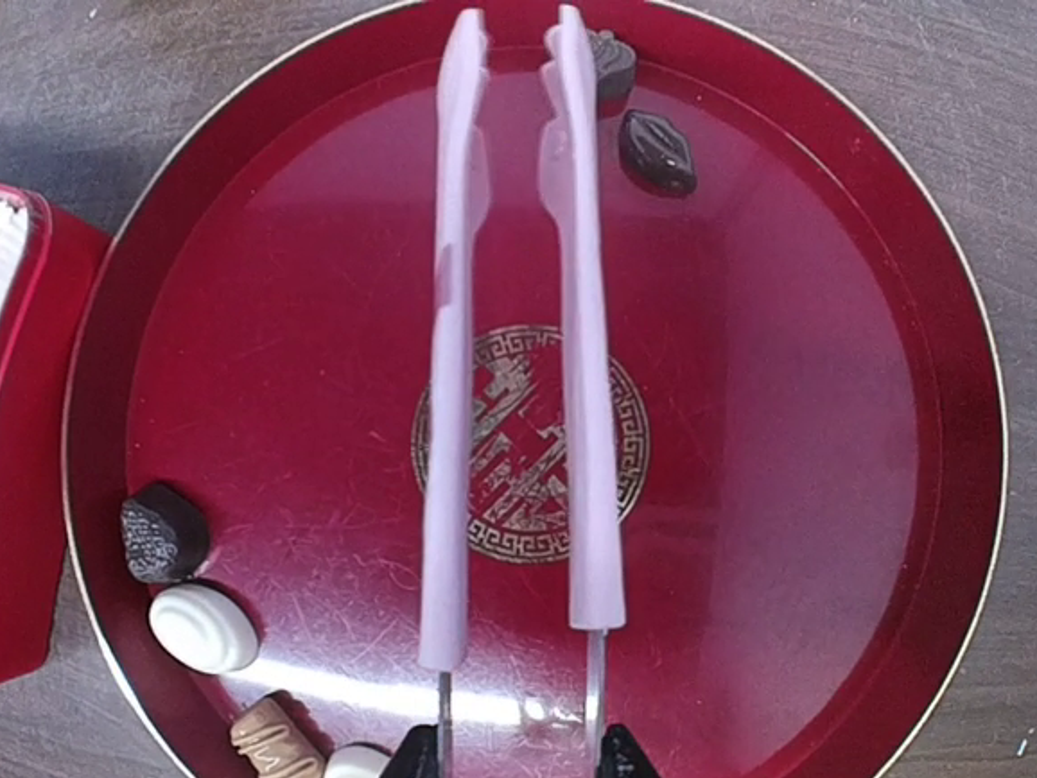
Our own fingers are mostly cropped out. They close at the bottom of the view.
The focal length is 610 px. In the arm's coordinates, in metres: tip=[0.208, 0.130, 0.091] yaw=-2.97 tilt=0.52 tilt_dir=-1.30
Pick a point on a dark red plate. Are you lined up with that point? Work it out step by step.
Dark red plate: at (813, 431)
Going straight down, the gripper lands at: (533, 637)
Offset right in the picture: about 0.089 m
Offset up in the picture: about 0.060 m
Picture right, in the arm's axes = (cos(yaw), sin(yaw)) = (cos(-2.97), sin(-2.97)) = (-0.985, -0.171)
Picture up, in the arm's axes = (-sin(yaw), cos(yaw)) = (0.171, -0.985)
Move = offset right * picture right + offset up * picture up = 0.089 * (-0.985, -0.171) + 0.060 * (0.171, -0.985) = (-0.077, -0.074) m
New position = tip + move = (0.208, 0.130) + (-0.077, -0.074) = (0.131, 0.056) m
Length of the move = sqrt((-0.077)^2 + (-0.074)^2) = 0.107 m
Lined up (within 0.02 m)? 0.107 >= 0.02, so no
